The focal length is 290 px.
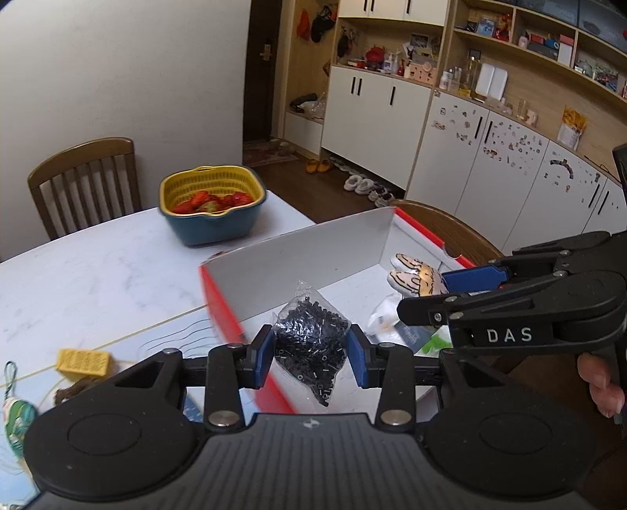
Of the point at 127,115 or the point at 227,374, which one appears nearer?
the point at 227,374

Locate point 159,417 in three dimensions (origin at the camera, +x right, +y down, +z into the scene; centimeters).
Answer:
(-3.5, 3.6, 5.4)

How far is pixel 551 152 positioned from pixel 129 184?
2048 mm

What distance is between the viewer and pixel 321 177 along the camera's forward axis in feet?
8.363

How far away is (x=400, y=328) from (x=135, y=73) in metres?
1.191

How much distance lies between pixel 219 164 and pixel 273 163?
148.4 centimetres

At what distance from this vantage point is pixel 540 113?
1270mm

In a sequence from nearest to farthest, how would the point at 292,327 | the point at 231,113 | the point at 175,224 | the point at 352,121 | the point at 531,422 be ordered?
the point at 531,422, the point at 292,327, the point at 175,224, the point at 231,113, the point at 352,121

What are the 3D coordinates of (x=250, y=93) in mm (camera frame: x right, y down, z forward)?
(-619, -1733, 2645)

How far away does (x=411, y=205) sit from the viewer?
614mm

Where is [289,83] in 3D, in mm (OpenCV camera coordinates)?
(-222, -1842, 2646)

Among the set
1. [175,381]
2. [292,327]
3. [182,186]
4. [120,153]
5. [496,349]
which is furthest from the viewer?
[120,153]

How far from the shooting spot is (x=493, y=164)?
4.735 feet

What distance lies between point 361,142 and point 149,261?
2.151 metres

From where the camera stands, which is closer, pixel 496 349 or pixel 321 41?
pixel 496 349

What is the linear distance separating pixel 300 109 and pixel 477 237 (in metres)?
2.681

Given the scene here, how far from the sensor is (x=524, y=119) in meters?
1.366

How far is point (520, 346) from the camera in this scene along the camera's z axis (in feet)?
0.300

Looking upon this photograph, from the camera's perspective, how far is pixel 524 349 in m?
0.090

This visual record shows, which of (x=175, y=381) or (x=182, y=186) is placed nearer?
(x=175, y=381)

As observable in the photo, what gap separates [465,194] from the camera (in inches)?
66.16

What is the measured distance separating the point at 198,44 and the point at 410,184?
166.5 centimetres

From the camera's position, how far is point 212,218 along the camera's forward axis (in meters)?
0.394
